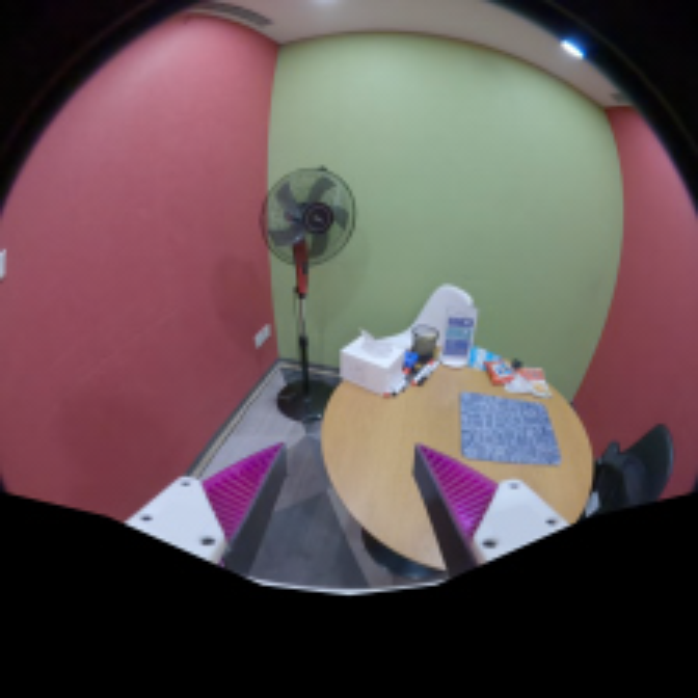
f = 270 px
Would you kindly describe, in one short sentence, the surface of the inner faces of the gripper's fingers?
The inner faces are magenta-purple with a series of ridges or ribs.

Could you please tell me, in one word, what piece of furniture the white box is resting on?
Table

Let me know the depth of the blue patterned mat at x=506, y=425.
approx. 62.2 centimeters

Estimate depth: the round wooden table at x=391, y=468.
approx. 53.2 centimeters

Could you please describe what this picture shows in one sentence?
A two-fingered gripper is in a small room with red and green walls, facing a standing fan and a round wooden table that holds a white box, a patterned mat and various small items.

Not the pixel distance, the real one: how far is the standing fan at x=306, y=225 from the blue patterned mat at x=506, y=425?
approx. 100.1 centimeters

Find the distance between the spot at pixel x=546, y=353 and the camera.
approx. 152.9 centimeters

